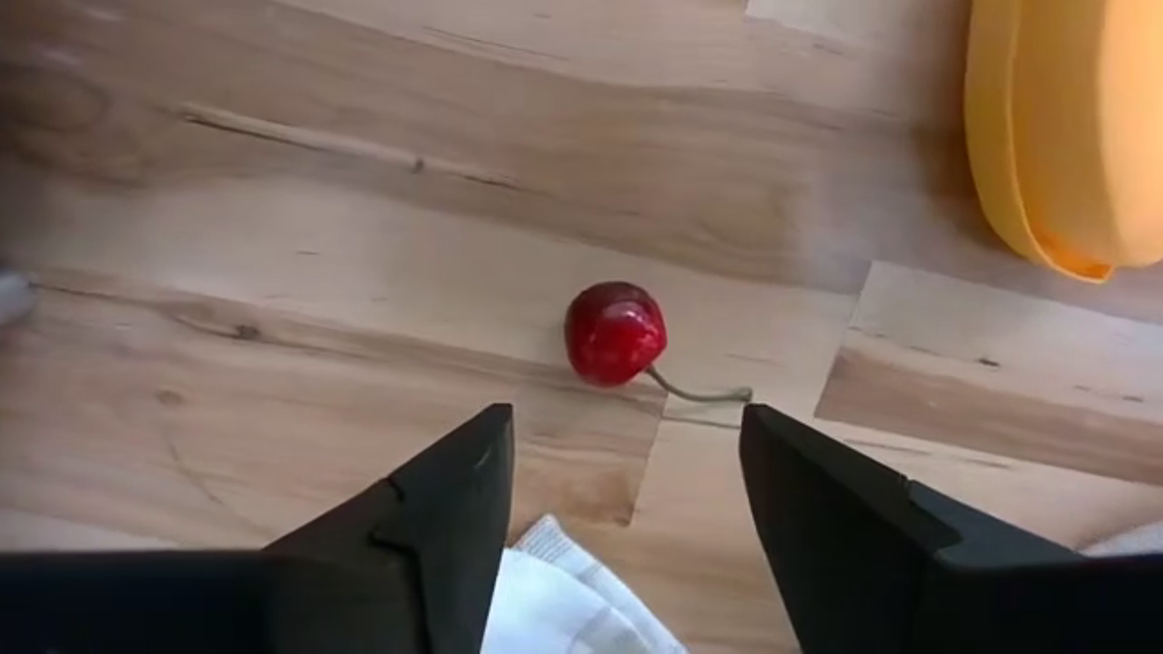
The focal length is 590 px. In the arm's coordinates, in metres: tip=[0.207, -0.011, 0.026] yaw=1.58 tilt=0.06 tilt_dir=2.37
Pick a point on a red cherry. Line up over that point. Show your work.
Red cherry: pixel (616, 331)
Where the gripper would land: (624, 376)
Error right in the image ~ -0.002 m
Error up in the image ~ 0.011 m
Image right, in the arm's axes = (cos(yaw), sin(yaw)) = (cos(1.58), sin(1.58)) = (-0.009, 1.000)
Image up, in the arm's axes = (-sin(yaw), cos(yaw)) = (-1.000, -0.009)
Move = error right * image right + error up * image up = -0.002 * (-0.009, 1.000) + 0.011 * (-1.000, -0.009) = (-0.011, -0.002) m
New position = tip + move = (0.207, -0.011) + (-0.011, -0.002) = (0.196, -0.013) m
Length of the move = sqrt((-0.011)**2 + (-0.002)**2) = 0.011 m
Already lined up (within 0.02 m)? 0.011 < 0.02, so yes
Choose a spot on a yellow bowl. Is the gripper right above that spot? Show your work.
Yellow bowl: pixel (1063, 128)
Where the gripper would land: (624, 376)
Error right in the image ~ 0.081 m
Error up in the image ~ 0.054 m
Image right, in the arm's axes = (cos(yaw), sin(yaw)) = (cos(1.58), sin(1.58)) = (-0.009, 1.000)
Image up, in the arm's axes = (-sin(yaw), cos(yaw)) = (-1.000, -0.009)
Move = error right * image right + error up * image up = 0.081 * (-0.009, 1.000) + 0.054 * (-1.000, -0.009) = (-0.055, 0.081) m
New position = tip + move = (0.207, -0.011) + (-0.055, 0.081) = (0.152, 0.070) m
Length of the move = sqrt((-0.055)**2 + 0.081**2) = 0.098 m
Lined up (within 0.02 m)? 0.098 >= 0.02, so no
